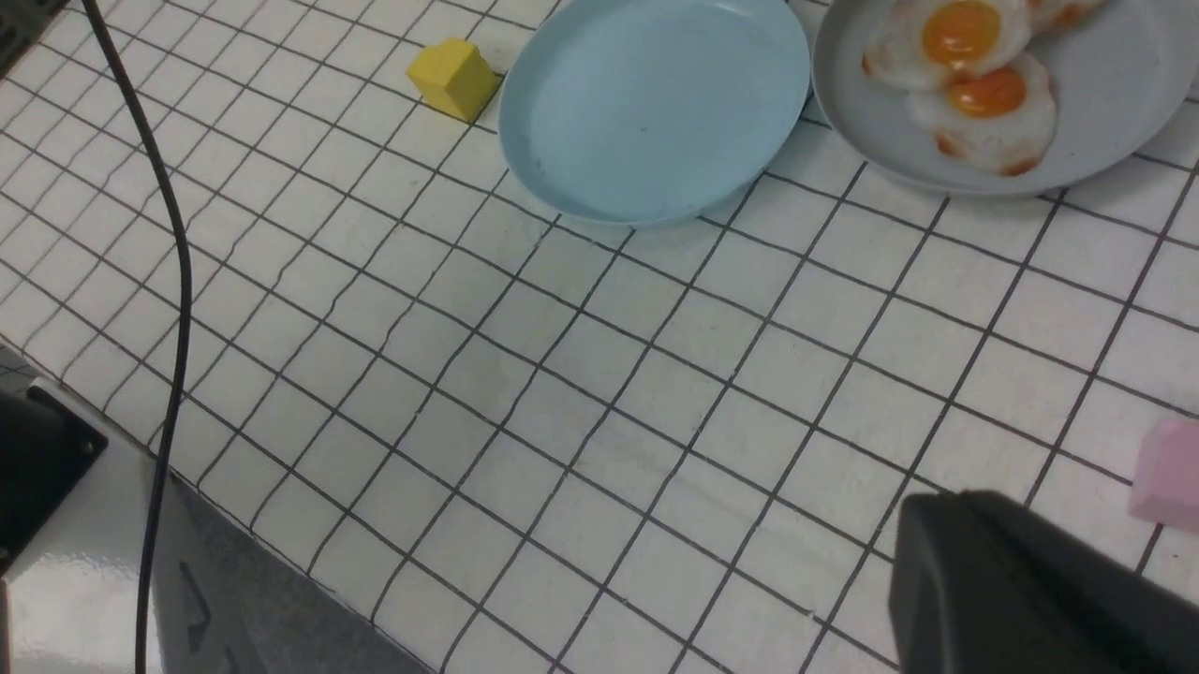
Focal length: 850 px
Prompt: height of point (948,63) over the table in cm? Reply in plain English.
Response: Its height is 1.6 centimeters.

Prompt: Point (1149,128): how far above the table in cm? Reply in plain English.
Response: Its height is 1.6 centimeters.

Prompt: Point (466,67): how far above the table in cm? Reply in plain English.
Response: It's 3.3 centimeters up.

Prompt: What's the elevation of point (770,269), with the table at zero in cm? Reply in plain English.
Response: It's 0.0 centimeters up.

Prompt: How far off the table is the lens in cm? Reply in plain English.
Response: The camera is at 39.9 centimeters.

